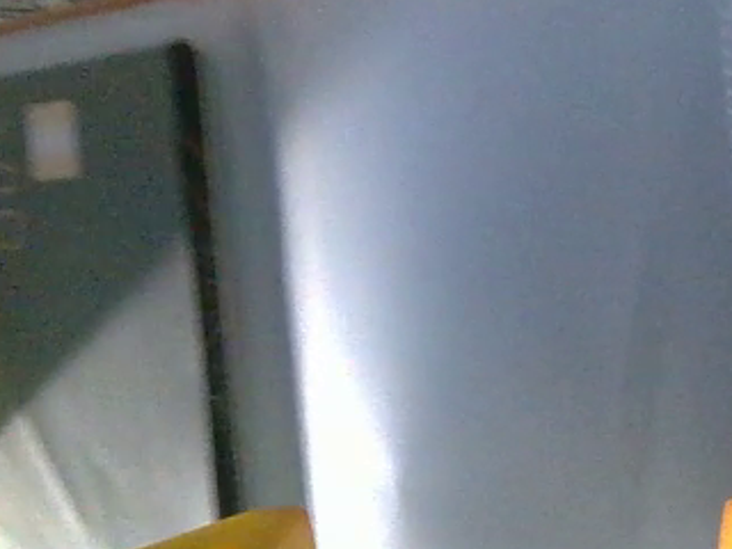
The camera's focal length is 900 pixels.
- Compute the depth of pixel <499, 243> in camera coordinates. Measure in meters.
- Maybe 0.108 m.
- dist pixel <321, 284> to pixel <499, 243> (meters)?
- Approximately 0.026 m.
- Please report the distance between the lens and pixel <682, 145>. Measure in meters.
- It's 0.097 m away.
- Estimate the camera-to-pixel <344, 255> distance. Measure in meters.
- Roughly 0.119 m from the viewpoint.
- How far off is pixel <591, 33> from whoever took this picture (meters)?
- Approximately 0.101 m.
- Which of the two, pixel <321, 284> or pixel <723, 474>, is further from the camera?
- It would be pixel <321, 284>.
